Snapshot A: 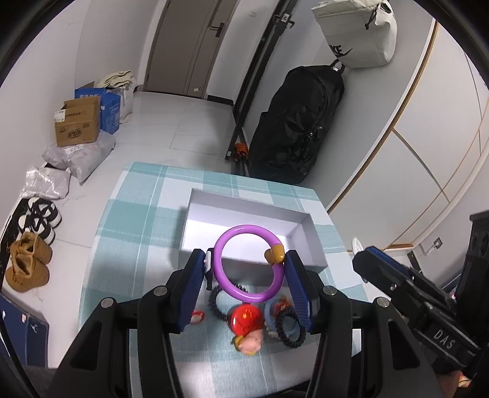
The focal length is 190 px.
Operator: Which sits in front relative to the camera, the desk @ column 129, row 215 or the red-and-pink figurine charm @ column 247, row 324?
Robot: The red-and-pink figurine charm.
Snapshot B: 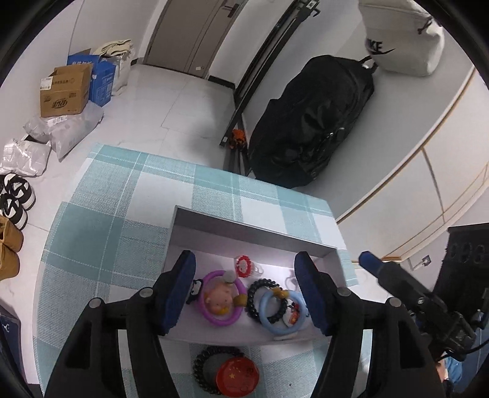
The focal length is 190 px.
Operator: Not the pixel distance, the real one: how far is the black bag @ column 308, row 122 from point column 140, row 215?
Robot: 15.6 in.
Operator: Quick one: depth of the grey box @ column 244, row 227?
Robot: 6.4 in.
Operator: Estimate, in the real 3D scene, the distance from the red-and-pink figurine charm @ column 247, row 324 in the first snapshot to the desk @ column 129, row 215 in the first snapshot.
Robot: 8.7 in.
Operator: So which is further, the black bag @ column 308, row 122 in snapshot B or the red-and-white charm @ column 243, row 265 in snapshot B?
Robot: The black bag.
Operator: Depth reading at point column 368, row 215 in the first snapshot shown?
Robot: 23.8 in.
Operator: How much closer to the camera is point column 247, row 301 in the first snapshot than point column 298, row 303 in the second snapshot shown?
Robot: 3.1 in.
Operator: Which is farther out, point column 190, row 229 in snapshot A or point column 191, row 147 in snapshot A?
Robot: Point column 191, row 147 in snapshot A.
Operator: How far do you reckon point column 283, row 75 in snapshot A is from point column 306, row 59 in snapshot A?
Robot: 9.4 in.
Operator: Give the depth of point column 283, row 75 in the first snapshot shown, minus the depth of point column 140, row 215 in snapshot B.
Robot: 27.1 in.
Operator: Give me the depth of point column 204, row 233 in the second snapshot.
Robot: 6.5 in.
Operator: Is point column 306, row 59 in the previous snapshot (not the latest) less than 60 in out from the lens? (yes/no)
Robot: Yes.
